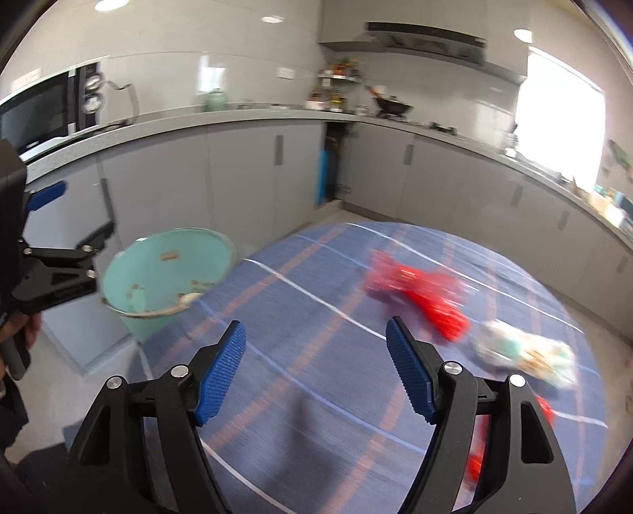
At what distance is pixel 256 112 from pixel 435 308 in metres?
0.941

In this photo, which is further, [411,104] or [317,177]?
[411,104]

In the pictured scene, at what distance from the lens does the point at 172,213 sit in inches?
29.26

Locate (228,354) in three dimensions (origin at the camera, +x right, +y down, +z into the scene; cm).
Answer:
(-3.5, 3.9, 9.2)

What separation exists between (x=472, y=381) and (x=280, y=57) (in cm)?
206.2

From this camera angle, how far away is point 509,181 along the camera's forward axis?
1.145 metres

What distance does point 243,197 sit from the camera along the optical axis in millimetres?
1020

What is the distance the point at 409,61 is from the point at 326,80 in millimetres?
797

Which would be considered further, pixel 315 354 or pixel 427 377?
pixel 315 354

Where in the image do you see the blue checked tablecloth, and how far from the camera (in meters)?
(277,316), 0.238 meters

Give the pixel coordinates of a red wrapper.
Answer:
(419, 293)

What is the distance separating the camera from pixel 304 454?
131 mm

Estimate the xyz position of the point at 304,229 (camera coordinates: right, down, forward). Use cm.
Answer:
(-5.9, -19.5, 159.8)

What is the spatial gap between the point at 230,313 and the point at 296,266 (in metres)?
0.109

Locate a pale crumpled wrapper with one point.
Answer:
(526, 352)

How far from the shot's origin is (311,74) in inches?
67.63

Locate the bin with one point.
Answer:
(158, 269)

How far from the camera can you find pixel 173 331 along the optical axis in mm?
202

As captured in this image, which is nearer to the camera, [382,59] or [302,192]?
[302,192]

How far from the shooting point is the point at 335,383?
0.187m

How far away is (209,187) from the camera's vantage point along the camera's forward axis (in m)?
0.837
